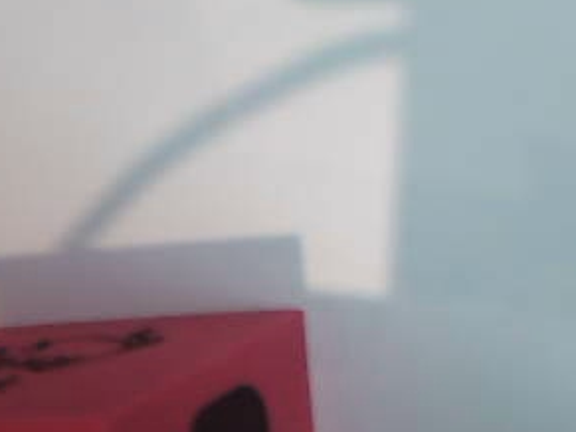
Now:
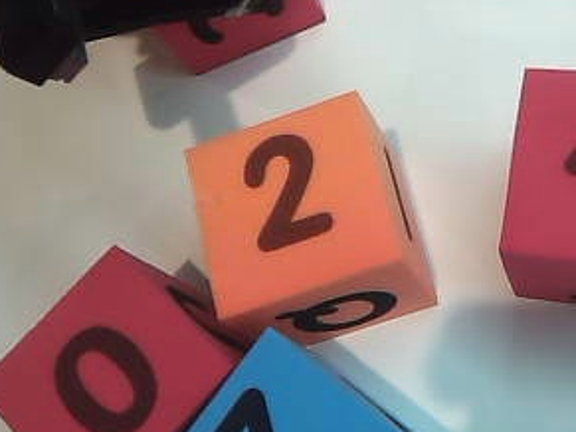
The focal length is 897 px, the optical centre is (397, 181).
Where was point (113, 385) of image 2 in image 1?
out of view
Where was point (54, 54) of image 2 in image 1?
moved
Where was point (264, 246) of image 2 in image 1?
out of view
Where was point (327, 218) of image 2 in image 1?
out of view
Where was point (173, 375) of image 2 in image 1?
out of view
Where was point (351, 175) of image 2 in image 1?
out of view
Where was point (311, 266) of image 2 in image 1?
out of view
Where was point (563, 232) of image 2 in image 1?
out of view
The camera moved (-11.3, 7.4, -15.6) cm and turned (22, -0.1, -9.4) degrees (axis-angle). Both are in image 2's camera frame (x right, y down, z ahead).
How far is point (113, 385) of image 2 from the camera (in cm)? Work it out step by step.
Match in image 1: out of view, so can't triangulate
Depth by eye ≈ 23.0 cm
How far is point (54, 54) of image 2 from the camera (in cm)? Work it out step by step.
Match in image 1: it moved, so can't triangulate
Depth by eye ≈ 20.5 cm
